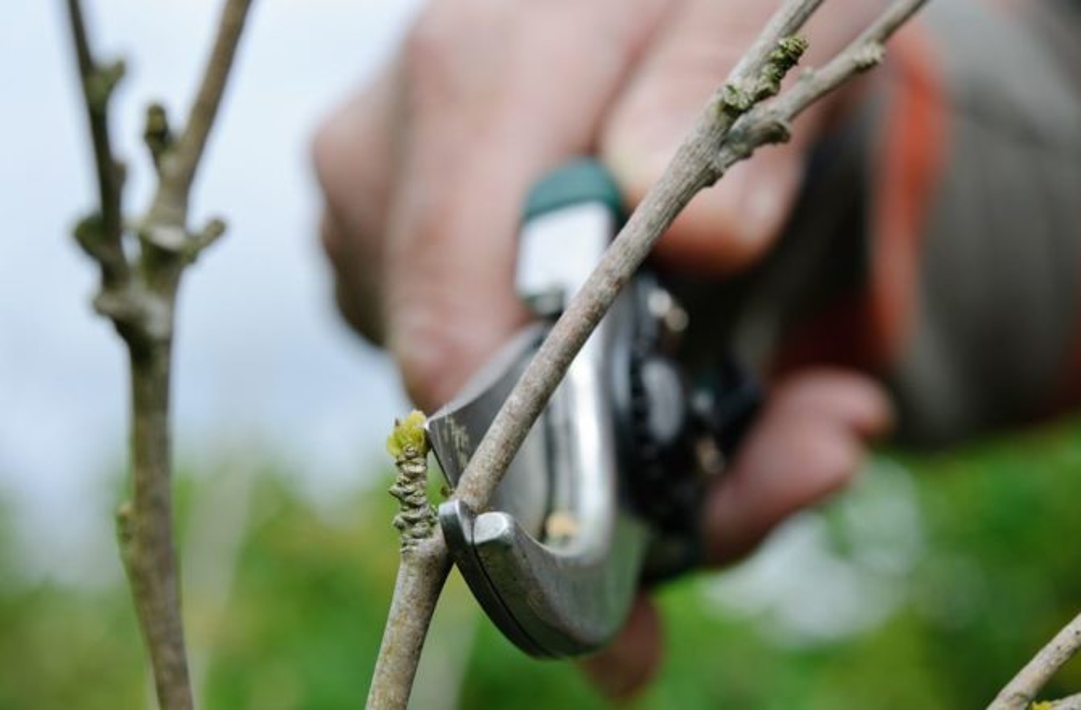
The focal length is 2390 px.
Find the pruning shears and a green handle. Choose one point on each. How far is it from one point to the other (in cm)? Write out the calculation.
Pruning shears: pixel (588, 441), depth ≈ 35.3 cm
Green handle: pixel (575, 189), depth ≈ 40.9 cm
Offset in the image plane ≈ 4.1 cm
Depth offset = 40.9 − 35.3 = 5.6 cm
Total distance = √(offset in the image plane² + depth offset²) = √(4.1² + 5.6²) = 6.9 cm
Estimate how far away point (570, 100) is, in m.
0.453
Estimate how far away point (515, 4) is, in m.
0.480
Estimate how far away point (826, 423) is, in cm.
55.2
